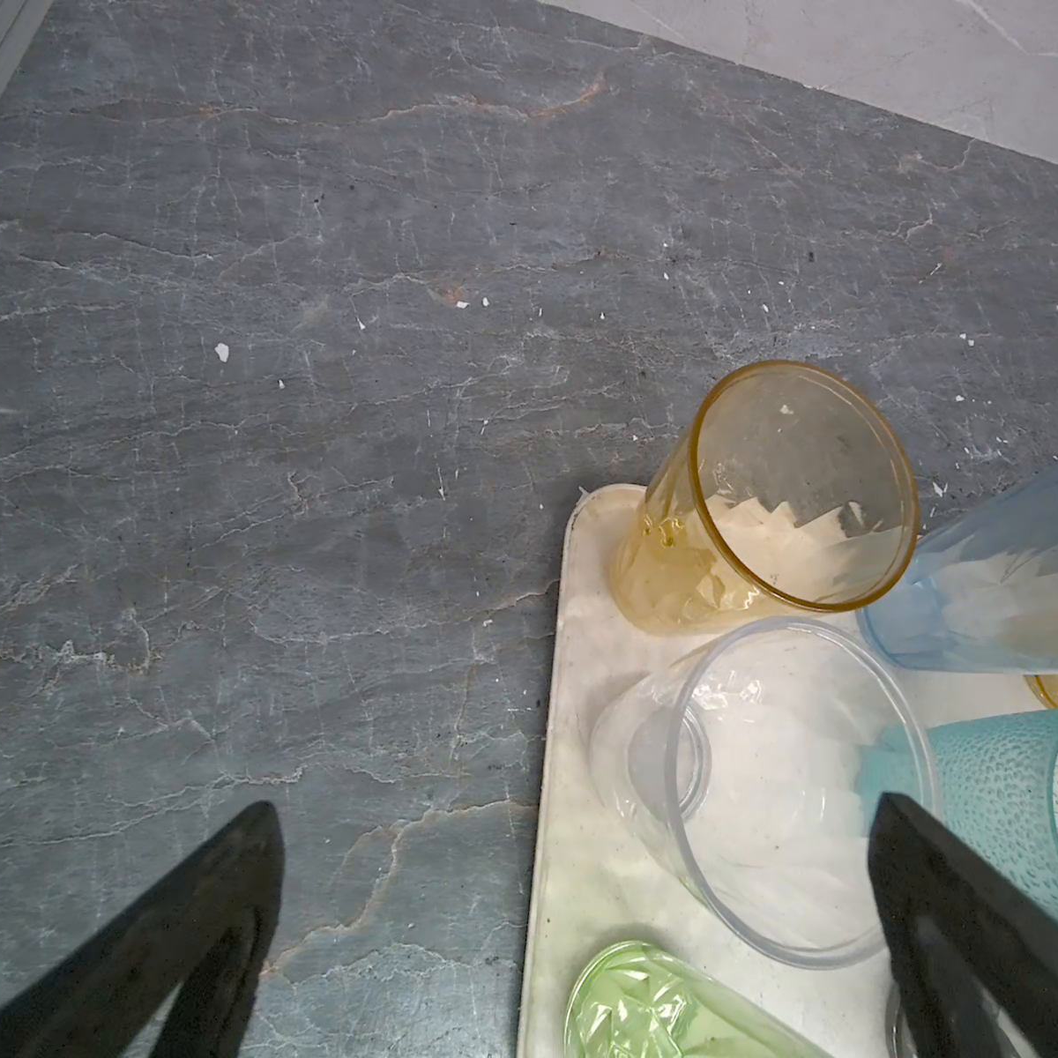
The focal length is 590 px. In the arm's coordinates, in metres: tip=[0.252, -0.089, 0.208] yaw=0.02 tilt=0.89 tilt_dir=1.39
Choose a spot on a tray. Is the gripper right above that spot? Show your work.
Tray: pixel (607, 897)
Where the gripper would land: (476, 794)
Error right in the image ≈ 0.061 m
Error up in the image ≈ -0.041 m
Image right, in the arm's axes = (cos(yaw), sin(yaw)) = (cos(0.02), sin(0.02)) = (1.000, 0.020)
Image up, in the arm's axes = (-sin(yaw), cos(yaw)) = (-0.020, 1.000)
Move = error right · image right + error up · image up = 0.061 · (1.000, 0.020) + (-0.041) · (-0.020, 1.000) = (0.062, -0.040) m
New position = tip + move = (0.252, -0.089) + (0.062, -0.040) = (0.314, -0.129) m
Length of the move = √(0.062² + (-0.040)²) = 0.074 m
Lined up (within 0.02 m)? 0.074 ≥ 0.02, so no
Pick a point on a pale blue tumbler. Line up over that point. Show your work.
Pale blue tumbler: pixel (1053, 607)
Where the gripper would land: (476, 794)
Error right in the image ≈ 0.205 m
Error up in the image ≈ 0.063 m
Image right, in the arm's axes = (cos(yaw), sin(yaw)) = (cos(0.02), sin(0.02)) = (1.000, 0.020)
Image up, in the arm's axes = (-sin(yaw), cos(yaw)) = (-0.020, 1.000)
Move = error right · image right + error up · image up = 0.205 · (1.000, 0.020) + 0.063 · (-0.020, 1.000) = (0.204, 0.067) m
New position = tip + move = (0.252, -0.089) + (0.204, 0.067) = (0.456, -0.022) m
Length of the move = √(0.204² + 0.067²) = 0.215 m
Already lined up (within 0.02 m)? 0.215 ≥ 0.02, so no
